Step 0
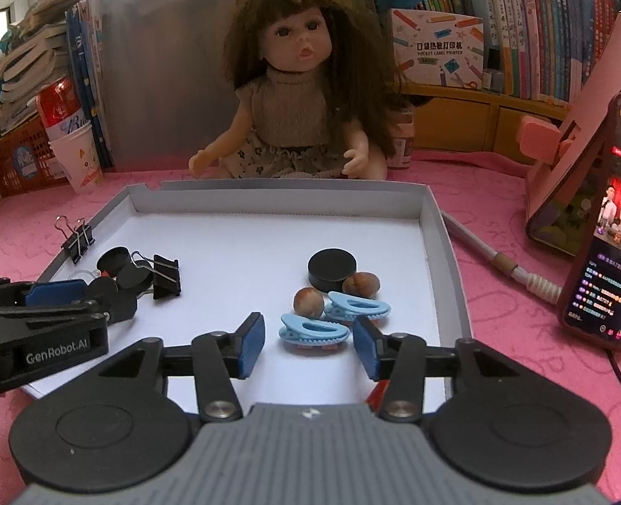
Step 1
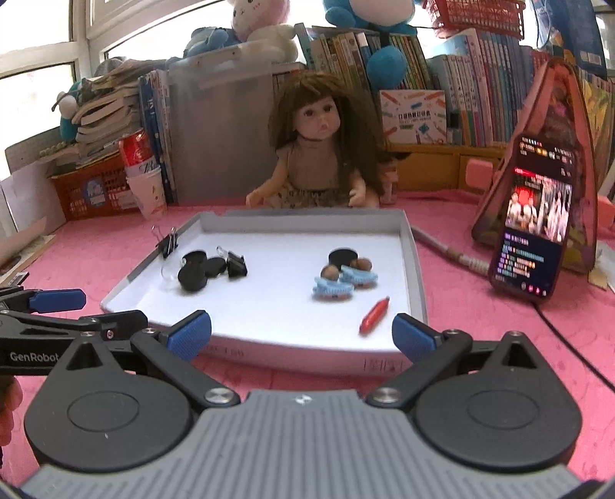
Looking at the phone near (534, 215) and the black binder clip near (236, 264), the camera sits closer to the phone.
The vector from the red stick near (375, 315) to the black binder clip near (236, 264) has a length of 165 mm.
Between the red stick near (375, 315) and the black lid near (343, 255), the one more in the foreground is the red stick.
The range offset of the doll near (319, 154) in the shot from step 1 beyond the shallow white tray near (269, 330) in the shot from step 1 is 166 mm.
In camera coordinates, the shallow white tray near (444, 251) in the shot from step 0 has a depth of 187 mm.
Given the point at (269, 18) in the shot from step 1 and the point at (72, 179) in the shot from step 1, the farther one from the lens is the point at (72, 179) in the shot from step 1.
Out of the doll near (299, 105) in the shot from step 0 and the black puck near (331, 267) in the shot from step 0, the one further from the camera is the doll.
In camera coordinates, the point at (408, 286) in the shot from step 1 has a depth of 277 mm.
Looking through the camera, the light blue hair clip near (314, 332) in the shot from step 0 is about 165 mm away.
